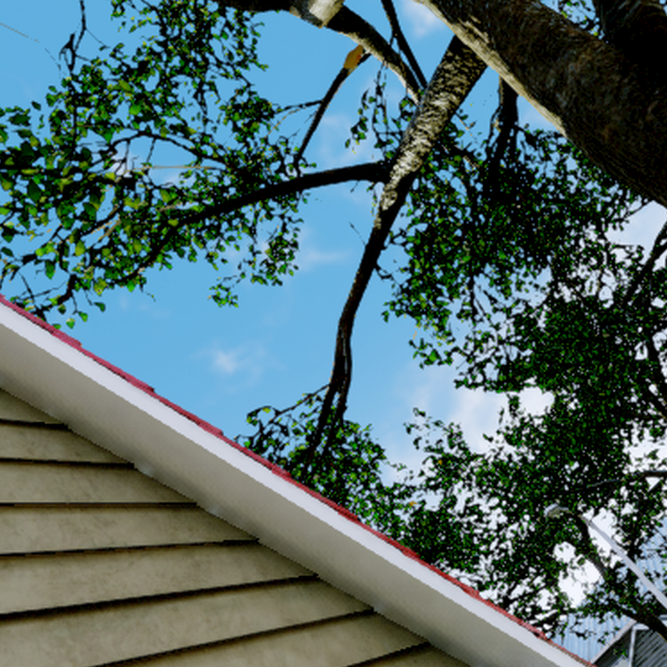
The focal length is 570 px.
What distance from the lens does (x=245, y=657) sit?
2436 millimetres

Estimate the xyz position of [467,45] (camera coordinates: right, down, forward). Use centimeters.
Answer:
(73, -152, 299)

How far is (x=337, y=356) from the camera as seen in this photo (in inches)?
275

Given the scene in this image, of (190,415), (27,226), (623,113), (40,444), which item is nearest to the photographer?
(623,113)

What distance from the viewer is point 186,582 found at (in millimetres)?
2601

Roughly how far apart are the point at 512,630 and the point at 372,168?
3568 millimetres

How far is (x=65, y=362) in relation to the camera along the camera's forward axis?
2.95 meters

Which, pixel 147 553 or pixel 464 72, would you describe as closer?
pixel 147 553

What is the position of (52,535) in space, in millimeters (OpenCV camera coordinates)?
(-1094, 815, 2481)

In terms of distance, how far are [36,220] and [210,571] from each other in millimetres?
3839

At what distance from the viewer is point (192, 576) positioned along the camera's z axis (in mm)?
2643

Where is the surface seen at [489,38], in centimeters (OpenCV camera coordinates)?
(73, -136, 259)

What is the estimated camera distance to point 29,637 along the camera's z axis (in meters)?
2.11

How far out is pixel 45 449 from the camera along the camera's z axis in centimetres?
284

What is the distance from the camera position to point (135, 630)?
90.7 inches

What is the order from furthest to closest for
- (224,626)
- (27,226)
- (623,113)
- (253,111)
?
(253,111) → (27,226) → (224,626) → (623,113)

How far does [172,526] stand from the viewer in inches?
112

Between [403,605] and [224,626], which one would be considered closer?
[224,626]

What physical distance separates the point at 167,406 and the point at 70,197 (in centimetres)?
261

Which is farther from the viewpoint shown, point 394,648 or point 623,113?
point 394,648

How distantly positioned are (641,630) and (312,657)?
29453mm

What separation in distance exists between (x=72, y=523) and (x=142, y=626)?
0.55 metres

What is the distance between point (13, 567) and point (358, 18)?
19.7ft
